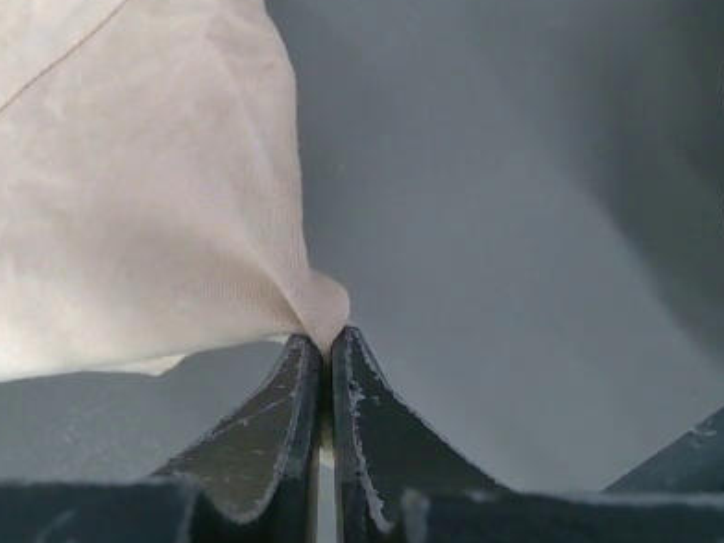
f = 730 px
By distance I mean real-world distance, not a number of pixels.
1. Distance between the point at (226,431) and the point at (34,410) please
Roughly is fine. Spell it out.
twenty-three centimetres
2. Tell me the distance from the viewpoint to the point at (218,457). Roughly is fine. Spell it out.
eight centimetres
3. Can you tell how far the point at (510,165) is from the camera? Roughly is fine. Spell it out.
twenty-six centimetres
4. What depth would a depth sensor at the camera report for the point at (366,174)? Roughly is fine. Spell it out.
twenty-six centimetres
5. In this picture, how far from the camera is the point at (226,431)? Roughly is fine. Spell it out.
nine centimetres
